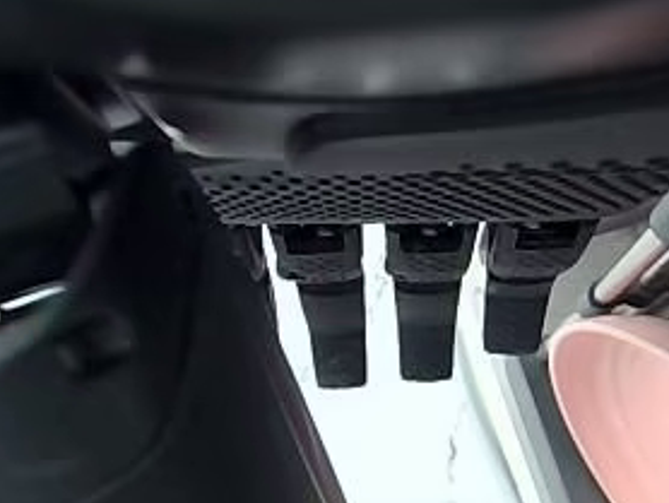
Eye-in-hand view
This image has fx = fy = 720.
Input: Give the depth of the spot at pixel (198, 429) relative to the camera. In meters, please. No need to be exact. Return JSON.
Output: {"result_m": 0.05}
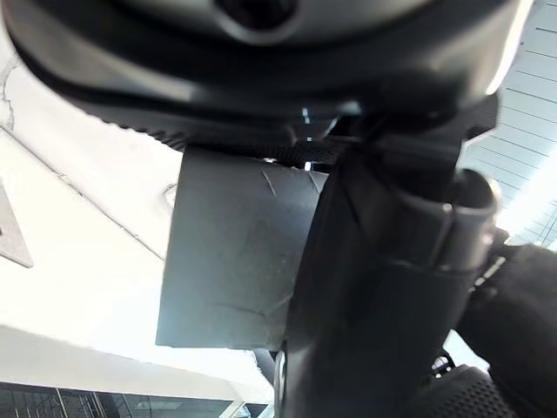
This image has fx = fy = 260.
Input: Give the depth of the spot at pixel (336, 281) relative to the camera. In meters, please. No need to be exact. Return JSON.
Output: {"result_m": 0.06}
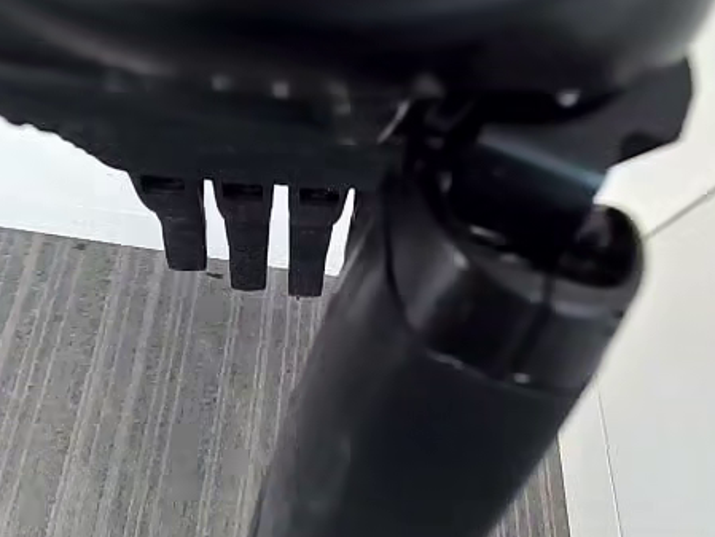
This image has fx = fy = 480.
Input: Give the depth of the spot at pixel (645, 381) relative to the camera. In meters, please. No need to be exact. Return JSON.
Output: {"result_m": 0.59}
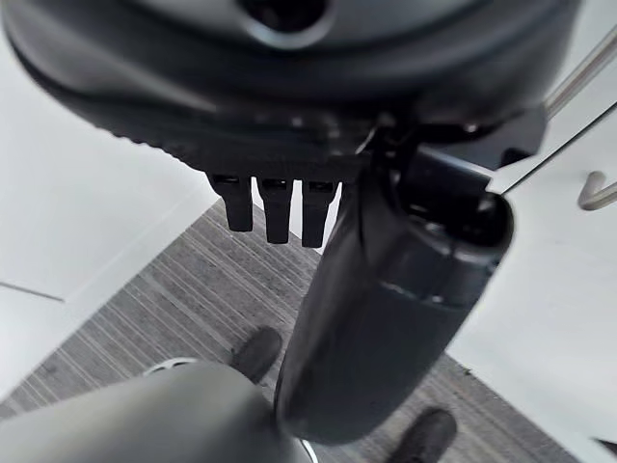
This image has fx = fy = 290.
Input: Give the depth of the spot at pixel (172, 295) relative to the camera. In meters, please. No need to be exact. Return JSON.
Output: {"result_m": 0.65}
